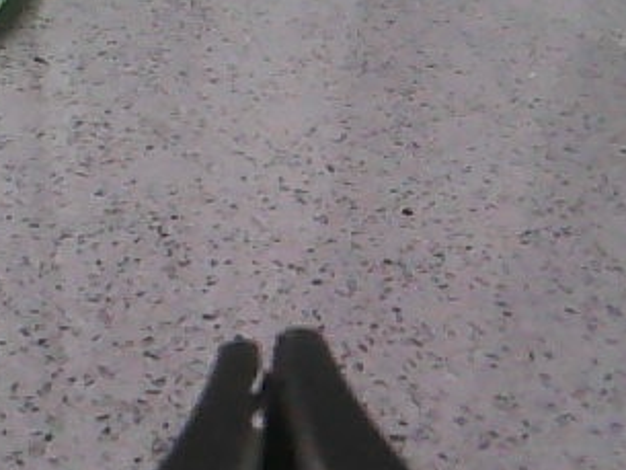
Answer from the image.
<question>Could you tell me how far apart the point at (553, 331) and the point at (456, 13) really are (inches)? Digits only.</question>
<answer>7.3</answer>
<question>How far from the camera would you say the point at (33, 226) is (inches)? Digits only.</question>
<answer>9.5</answer>
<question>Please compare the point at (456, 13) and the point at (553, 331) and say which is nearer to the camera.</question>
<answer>point at (553, 331)</answer>
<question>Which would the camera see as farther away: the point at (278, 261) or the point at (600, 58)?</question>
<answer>point at (600, 58)</answer>
